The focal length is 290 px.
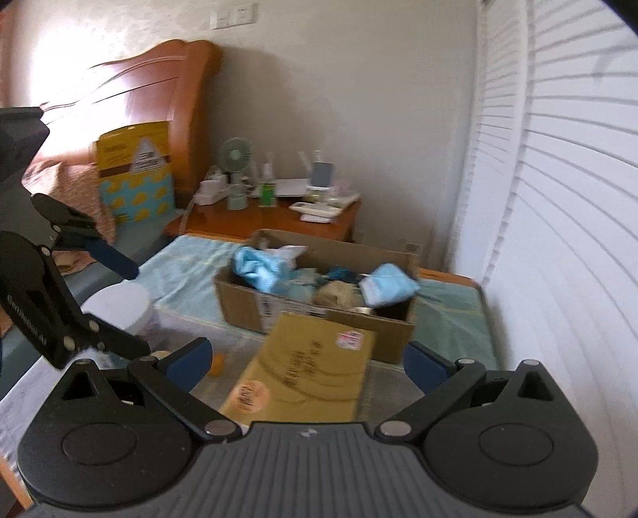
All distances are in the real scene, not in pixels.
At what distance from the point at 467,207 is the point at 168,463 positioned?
894 mm

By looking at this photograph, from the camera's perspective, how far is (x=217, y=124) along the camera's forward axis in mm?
960

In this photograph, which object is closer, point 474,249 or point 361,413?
point 361,413

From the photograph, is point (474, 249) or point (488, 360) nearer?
point (488, 360)

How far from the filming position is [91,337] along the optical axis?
0.440ft

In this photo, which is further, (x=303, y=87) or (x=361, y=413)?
(x=303, y=87)

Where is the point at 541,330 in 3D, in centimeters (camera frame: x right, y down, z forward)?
(24.2, 5.9, 23.4)

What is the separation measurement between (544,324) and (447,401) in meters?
0.267

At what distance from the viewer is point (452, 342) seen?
324mm

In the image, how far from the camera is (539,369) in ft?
0.230

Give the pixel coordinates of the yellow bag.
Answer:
[136,175]

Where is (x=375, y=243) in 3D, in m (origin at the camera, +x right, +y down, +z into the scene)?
(0.237, -0.110, 1.049)

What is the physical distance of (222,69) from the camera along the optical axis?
84.6cm

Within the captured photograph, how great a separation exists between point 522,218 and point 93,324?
1.525 feet

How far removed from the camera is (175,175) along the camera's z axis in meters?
0.870

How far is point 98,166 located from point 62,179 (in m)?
0.145

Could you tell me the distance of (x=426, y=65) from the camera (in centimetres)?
68.7

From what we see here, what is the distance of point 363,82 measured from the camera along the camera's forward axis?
0.777 meters
